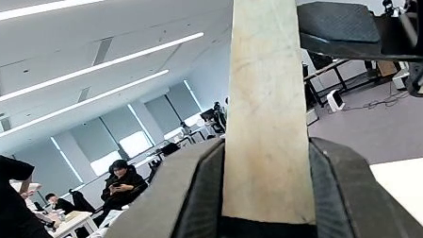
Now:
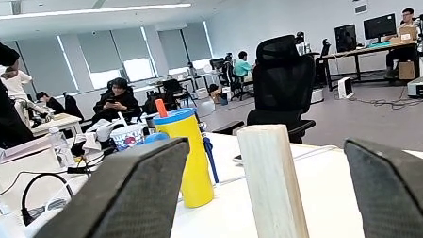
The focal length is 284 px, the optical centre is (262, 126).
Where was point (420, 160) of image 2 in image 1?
on the gripper
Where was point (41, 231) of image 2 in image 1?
on the gripper
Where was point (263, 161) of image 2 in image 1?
moved
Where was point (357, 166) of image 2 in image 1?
on the gripper
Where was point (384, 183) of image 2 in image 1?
on the gripper
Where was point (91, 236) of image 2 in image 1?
on the gripper
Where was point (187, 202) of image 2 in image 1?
out of view
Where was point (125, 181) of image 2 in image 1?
on the gripper
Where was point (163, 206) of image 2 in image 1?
on the gripper
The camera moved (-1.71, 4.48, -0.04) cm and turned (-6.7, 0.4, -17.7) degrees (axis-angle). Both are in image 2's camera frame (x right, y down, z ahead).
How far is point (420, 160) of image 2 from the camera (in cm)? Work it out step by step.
Match in image 1: it moves with the camera, so can't triangulate
Depth by eye: about 7.1 cm
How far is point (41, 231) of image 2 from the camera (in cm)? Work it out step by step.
Match in image 1: it moves with the camera, so can't triangulate
Depth by eye: about 5.4 cm
